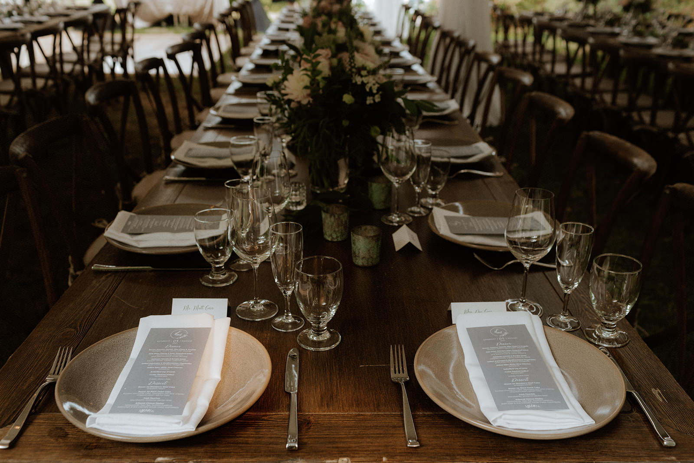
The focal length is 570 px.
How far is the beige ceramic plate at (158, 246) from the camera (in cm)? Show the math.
Opposite edges: (105, 235), (210, 206)
Physical span parallel to the image plane ~ 28.9 cm
Span in the image = sqrt((210 - 105)**2 + (235 - 206)**2) = 109 px
Depth = focal length * physical span / span in the image = 570 * 28.9 / 109 = 151.1 cm
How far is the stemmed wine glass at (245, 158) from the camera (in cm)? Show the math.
Opposite edges: (245, 135), (245, 181)
Physical span parallel to the image plane ~ 13.4 cm
Span in the image = 181 - 135 = 46 px
Depth = focal length * physical span / span in the image = 570 * 13.4 / 46 = 166.0 cm
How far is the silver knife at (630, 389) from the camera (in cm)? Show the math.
Opposite edges: (599, 347), (671, 447)
Physical span parallel to the image plane ~ 17.5 cm
Span in the image = sqrt((671 - 599)**2 + (447 - 347)**2) = 123 px
Depth = focal length * physical span / span in the image = 570 * 17.5 / 123 = 81.1 cm
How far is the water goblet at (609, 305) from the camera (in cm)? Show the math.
Opposite edges: (619, 254), (605, 347)
Physical span parallel to the image plane ~ 16.7 cm
Span in the image = sqrt((619 - 605)**2 + (347 - 254)**2) = 94 px
Depth = focal length * physical span / span in the image = 570 * 16.7 / 94 = 101.3 cm
